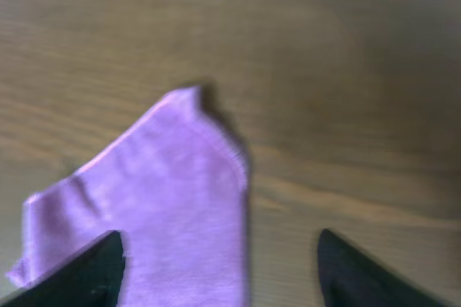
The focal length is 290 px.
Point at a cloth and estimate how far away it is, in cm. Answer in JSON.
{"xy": [159, 190], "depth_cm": 25.4}
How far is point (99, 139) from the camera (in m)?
0.263
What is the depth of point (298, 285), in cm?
23.7
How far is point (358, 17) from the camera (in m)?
0.269
